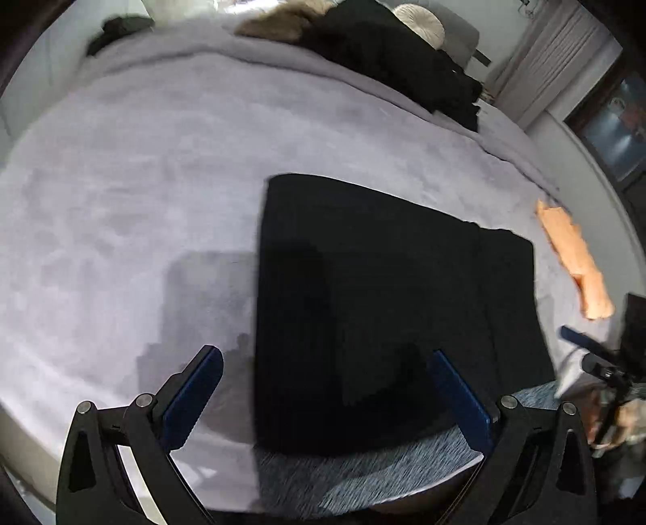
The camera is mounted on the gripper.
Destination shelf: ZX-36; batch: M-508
I want the one farther from the camera, the spot @ (384, 291) or point (237, 370). spot @ (384, 291)
From this vantage point, how far off is the bed @ (141, 162)? In mm, please. Just the number. 183
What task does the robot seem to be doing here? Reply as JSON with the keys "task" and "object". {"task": "folding or handling laundry", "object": "black cloth"}
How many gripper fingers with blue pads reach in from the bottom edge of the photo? Two fingers
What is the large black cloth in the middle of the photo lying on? The large black cloth is lying on a bed with a pale grey cover.
Point (300, 125) is how far from the bed @ (141, 162)? In mm, please. Just the number. 184
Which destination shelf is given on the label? The destination shelf is ZX-36.
